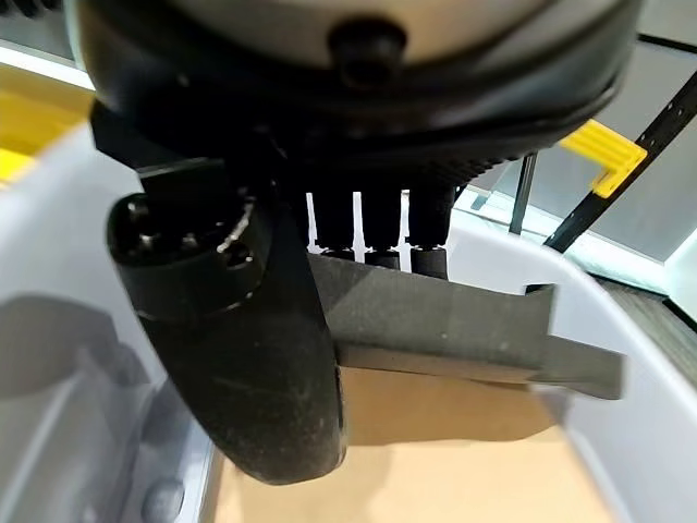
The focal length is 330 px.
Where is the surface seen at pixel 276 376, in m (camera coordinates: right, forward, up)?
(-0.015, 0.070, -0.022)

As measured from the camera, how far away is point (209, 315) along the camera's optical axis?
0.062 m

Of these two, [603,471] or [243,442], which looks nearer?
[243,442]

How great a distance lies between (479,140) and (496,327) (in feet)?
0.212

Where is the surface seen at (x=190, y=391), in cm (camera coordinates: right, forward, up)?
(-3.5, 7.1, -2.6)

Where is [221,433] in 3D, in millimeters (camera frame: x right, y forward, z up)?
(-30, 78, -38)

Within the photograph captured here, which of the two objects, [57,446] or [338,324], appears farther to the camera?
[57,446]

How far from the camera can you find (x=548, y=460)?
0.803 feet

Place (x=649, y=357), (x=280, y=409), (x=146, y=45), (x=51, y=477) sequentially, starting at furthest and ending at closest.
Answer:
(x=649, y=357) > (x=51, y=477) > (x=280, y=409) > (x=146, y=45)

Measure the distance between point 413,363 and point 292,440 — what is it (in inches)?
1.47

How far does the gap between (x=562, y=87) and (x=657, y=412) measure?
28.2cm

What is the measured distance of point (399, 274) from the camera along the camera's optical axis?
0.089 metres

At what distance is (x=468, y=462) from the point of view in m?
0.221

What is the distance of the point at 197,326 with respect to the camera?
0.206 ft

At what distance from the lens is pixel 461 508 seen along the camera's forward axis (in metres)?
0.197

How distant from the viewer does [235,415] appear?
7.4cm

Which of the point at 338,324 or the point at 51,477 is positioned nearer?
the point at 338,324

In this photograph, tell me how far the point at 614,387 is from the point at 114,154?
0.237 meters

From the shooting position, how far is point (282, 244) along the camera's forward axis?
0.066m

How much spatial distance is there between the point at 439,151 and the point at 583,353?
0.145 meters

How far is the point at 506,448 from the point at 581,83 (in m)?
0.259

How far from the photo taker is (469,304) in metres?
0.100

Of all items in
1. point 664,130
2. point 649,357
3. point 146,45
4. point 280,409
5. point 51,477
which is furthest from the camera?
point 664,130
